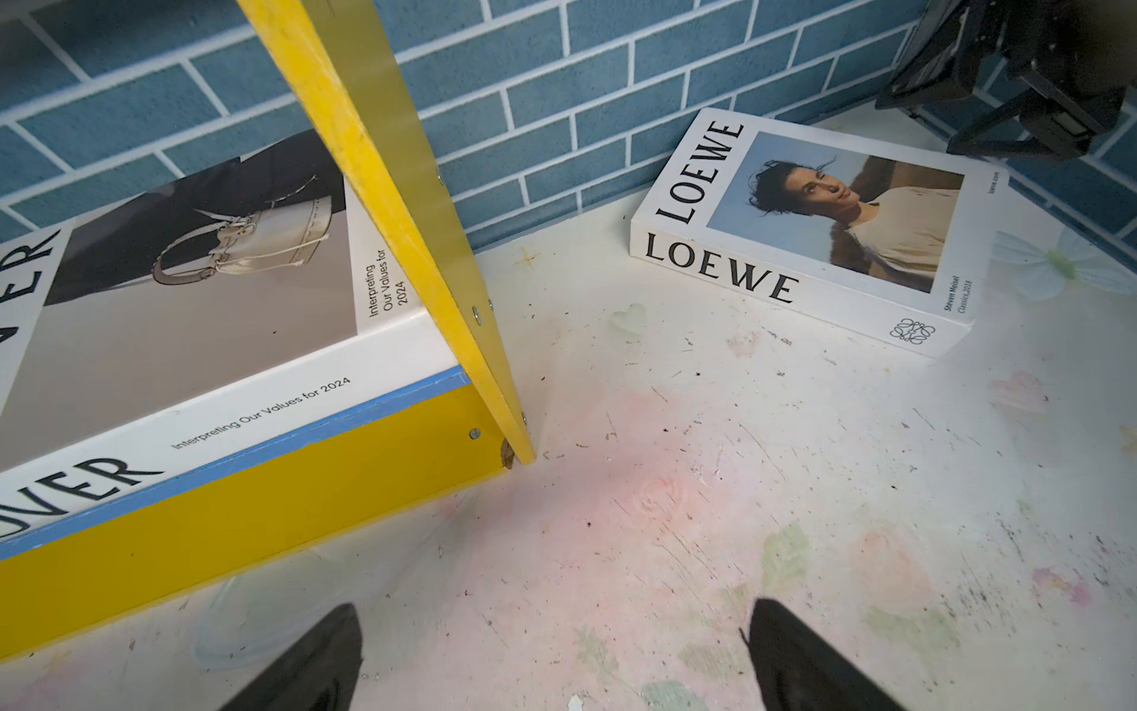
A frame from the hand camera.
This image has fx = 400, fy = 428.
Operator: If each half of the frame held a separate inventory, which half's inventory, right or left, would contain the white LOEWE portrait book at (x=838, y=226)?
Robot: right
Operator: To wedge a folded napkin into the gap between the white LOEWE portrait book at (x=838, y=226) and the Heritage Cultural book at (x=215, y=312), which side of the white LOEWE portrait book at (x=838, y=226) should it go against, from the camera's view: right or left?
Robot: left
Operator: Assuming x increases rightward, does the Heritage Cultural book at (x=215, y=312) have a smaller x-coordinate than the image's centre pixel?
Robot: yes
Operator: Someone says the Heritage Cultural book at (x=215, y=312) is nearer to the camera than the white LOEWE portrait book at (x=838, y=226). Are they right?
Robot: yes
